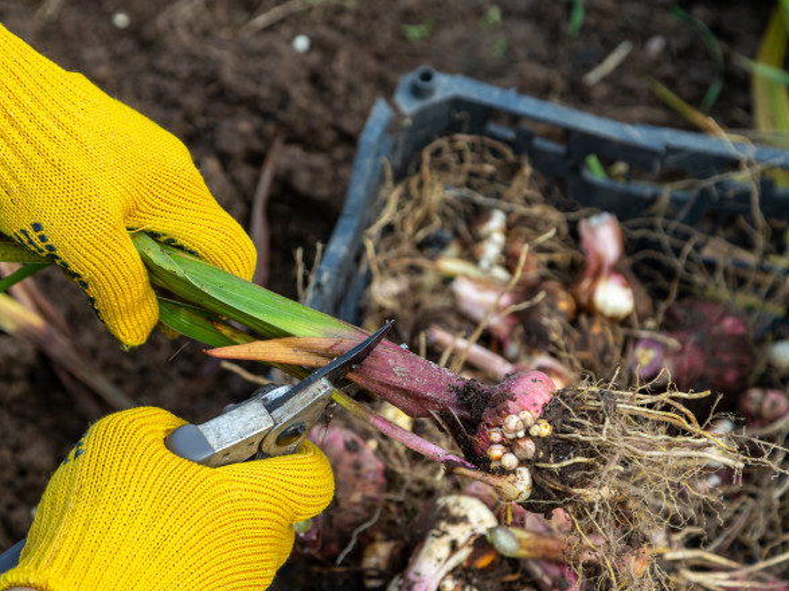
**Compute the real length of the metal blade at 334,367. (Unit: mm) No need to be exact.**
It's 63 mm long.

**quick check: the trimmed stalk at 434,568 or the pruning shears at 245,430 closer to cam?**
It looks like the pruning shears is nearer.

